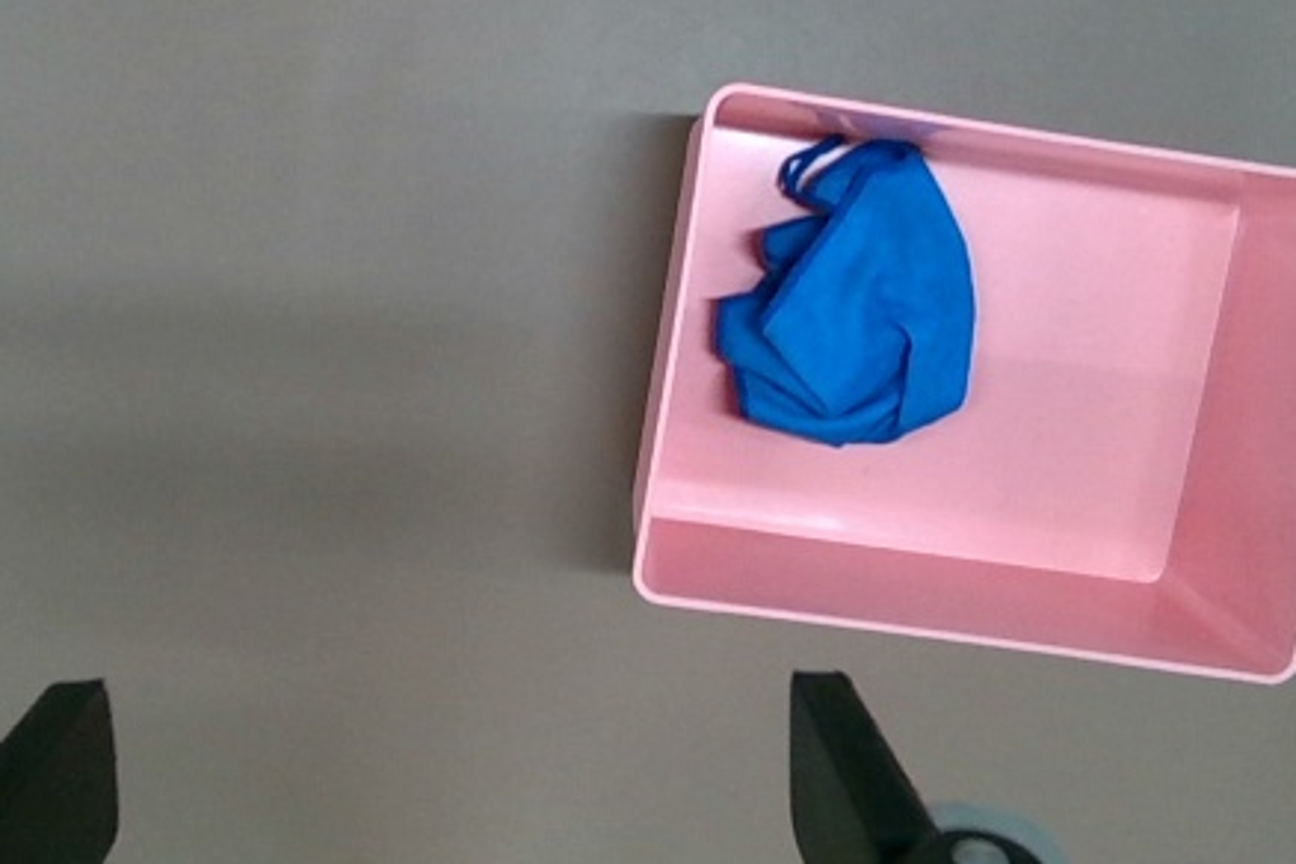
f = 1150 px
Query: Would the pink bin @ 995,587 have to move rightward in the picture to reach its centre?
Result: No.
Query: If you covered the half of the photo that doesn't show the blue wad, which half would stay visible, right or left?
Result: Right.
